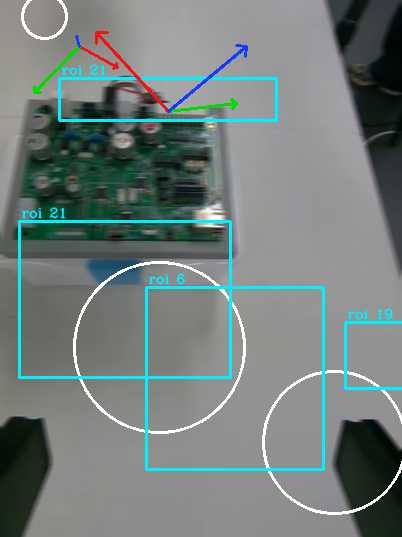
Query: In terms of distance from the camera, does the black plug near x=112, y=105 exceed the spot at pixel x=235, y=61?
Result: No
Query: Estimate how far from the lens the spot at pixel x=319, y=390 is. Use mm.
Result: 378 mm
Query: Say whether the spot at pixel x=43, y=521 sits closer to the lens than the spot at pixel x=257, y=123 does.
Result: Yes
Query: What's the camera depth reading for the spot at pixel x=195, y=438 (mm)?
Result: 352 mm
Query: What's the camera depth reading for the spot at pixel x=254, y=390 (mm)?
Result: 374 mm
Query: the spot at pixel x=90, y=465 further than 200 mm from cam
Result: Yes
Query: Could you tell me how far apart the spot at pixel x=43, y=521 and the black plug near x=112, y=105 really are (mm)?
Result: 403 mm
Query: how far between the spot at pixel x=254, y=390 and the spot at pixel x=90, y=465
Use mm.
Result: 190 mm
